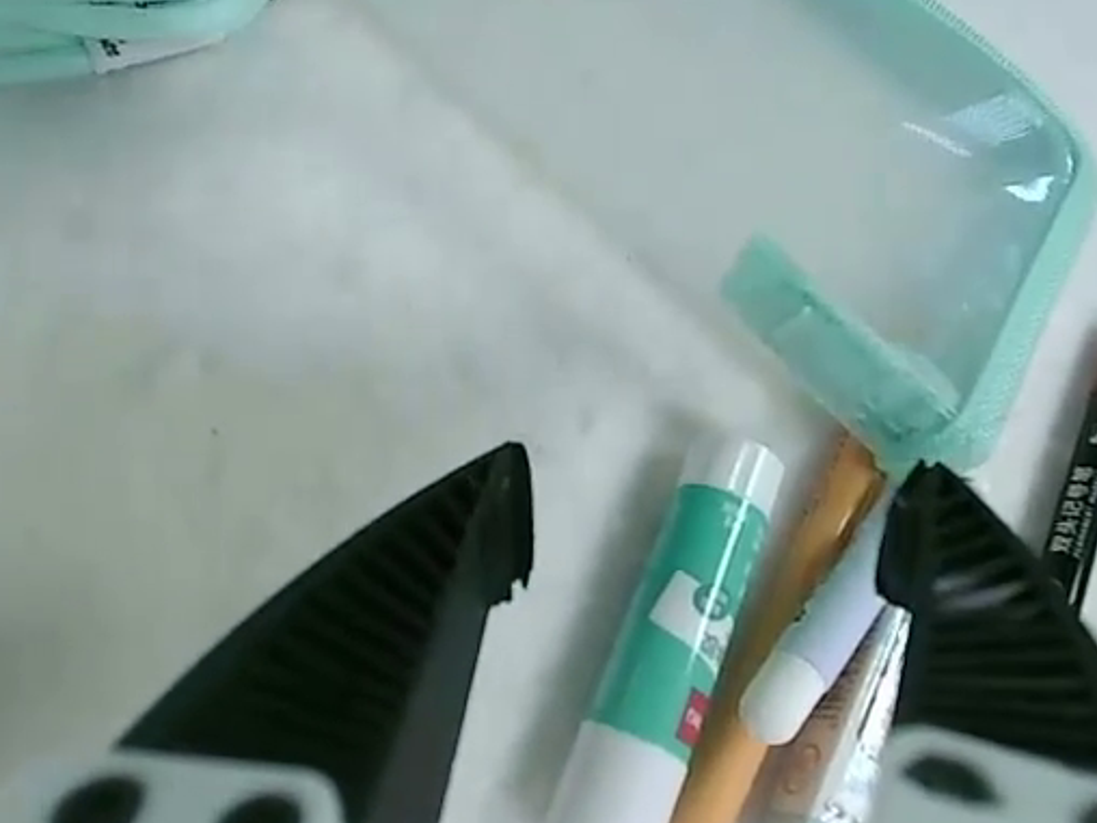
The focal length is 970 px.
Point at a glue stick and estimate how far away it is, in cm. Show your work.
Position in the image: (670, 644)
Edges: (618, 635), (718, 670)
Span in the image = √((718 - 618)² + (670 - 635)²) = 106 px
True span ≈ 1.9 cm
Distance from the camera = focal length × true span / span in the image = 970 × 1.9 / 106 = 17.4 cm
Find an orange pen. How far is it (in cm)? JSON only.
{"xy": [730, 722], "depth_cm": 18.2}
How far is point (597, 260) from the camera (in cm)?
22.0
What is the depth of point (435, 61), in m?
0.229
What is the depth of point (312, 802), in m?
0.073
